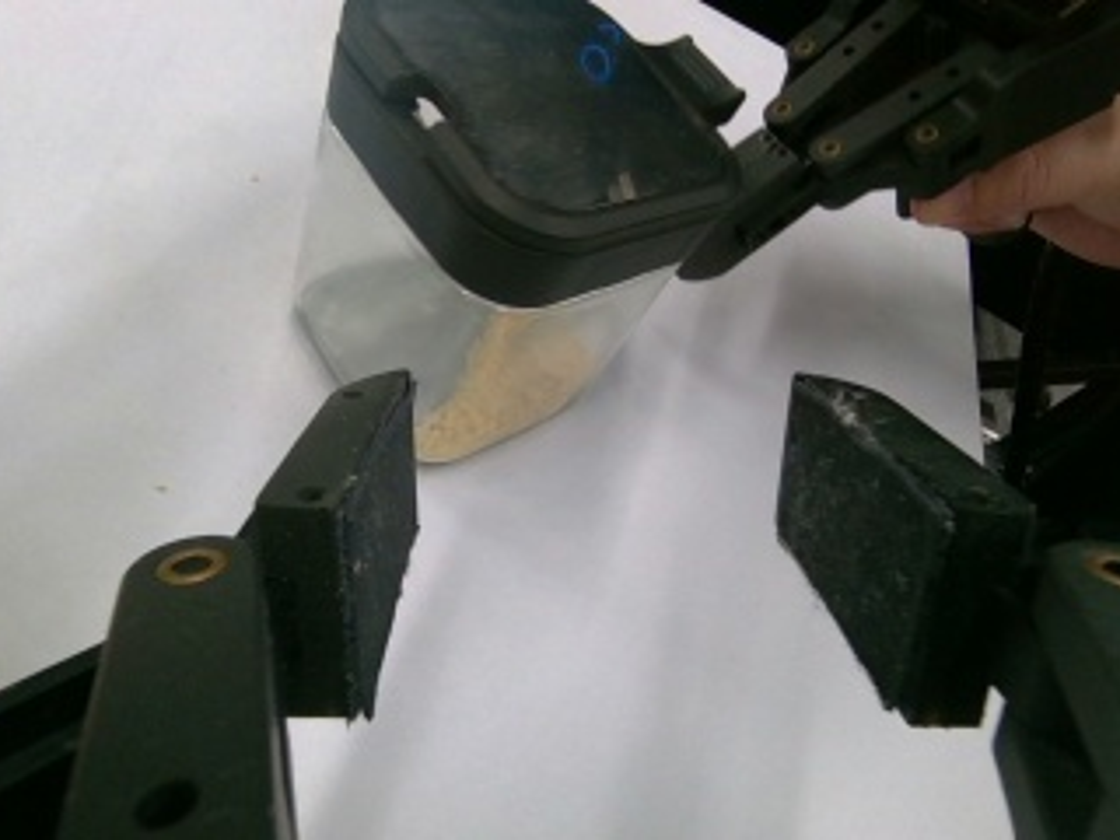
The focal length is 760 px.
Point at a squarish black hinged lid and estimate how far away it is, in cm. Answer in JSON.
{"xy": [526, 127], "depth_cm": 14.3}
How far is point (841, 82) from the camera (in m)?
0.204
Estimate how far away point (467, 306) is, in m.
0.152
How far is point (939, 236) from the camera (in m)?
0.365
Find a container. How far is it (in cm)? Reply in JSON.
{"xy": [526, 180], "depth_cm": 13.6}
